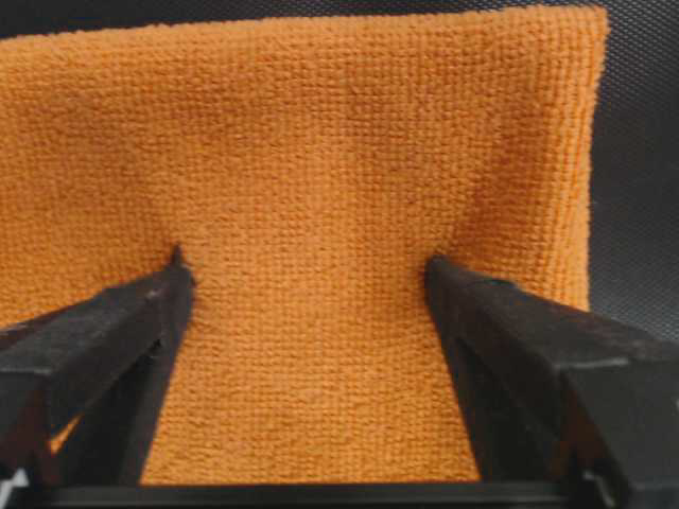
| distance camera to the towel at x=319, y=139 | 6.2 inches |
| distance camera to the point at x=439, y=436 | 6.6 inches |
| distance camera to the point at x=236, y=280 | 6.4 inches |
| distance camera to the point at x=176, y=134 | 6.1 inches |
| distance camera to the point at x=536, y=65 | 5.7 inches |
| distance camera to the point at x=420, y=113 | 6.1 inches |
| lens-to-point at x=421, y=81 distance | 6.0 inches |
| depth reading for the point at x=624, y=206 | 6.0 inches |
